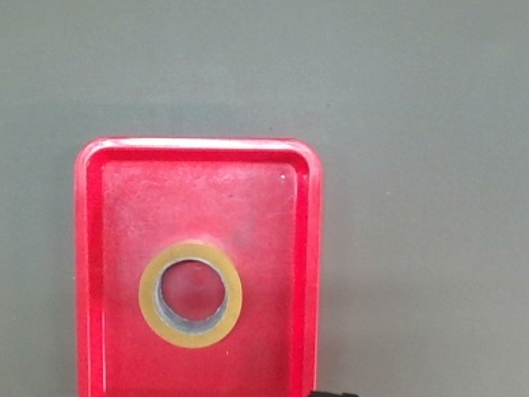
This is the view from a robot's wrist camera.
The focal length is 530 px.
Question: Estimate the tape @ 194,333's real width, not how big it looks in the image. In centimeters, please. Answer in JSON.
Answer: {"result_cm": 11.2}

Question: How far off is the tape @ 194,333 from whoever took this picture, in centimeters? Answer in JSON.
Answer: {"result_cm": 57.9}

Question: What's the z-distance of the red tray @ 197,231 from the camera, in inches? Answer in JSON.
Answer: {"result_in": 23.4}

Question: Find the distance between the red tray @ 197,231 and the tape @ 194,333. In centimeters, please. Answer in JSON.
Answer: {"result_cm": 11.5}

